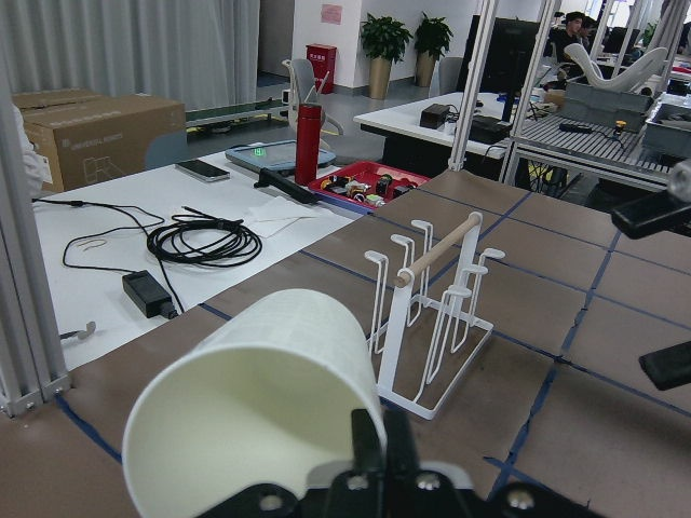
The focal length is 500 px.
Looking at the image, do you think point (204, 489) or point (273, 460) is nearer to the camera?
point (204, 489)

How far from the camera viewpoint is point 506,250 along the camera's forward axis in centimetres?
102.6

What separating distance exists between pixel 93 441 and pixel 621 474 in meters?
0.572

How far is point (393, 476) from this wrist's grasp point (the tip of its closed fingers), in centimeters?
3.6

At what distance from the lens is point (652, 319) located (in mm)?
846

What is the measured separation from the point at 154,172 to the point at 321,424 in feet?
4.402

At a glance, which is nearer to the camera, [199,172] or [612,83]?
[199,172]

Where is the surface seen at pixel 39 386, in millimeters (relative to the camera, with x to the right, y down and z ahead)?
(-332, 135, 536)

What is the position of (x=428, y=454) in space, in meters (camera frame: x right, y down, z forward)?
(0.088, 0.213, 0.551)

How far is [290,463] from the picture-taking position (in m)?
0.202

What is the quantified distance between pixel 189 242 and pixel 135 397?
1.756ft

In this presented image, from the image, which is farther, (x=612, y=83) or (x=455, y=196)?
(x=612, y=83)

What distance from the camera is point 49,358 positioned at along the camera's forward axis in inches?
21.10

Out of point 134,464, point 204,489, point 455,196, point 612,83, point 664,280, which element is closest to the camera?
point 134,464

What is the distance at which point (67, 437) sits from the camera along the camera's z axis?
519 mm

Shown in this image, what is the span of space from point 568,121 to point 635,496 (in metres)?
2.053

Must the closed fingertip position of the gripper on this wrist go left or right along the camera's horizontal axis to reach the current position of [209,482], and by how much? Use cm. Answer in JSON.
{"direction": "left", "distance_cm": 6.2}

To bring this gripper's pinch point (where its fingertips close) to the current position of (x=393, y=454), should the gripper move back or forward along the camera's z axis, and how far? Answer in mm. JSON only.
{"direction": "back", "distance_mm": 30}

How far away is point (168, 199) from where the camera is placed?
125.2 centimetres

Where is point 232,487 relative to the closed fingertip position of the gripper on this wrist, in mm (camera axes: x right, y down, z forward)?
(-55, 26, 25)

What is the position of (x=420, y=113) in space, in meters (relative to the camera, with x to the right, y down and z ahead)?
(0.346, -0.706, 2.398)

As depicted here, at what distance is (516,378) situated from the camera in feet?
2.226

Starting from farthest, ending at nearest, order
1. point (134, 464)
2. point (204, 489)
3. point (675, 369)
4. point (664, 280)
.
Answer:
point (664, 280), point (675, 369), point (204, 489), point (134, 464)

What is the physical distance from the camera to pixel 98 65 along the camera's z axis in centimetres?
341.5

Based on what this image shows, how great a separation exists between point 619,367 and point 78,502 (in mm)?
696

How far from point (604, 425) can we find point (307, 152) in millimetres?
1004

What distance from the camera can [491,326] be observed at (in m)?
0.766
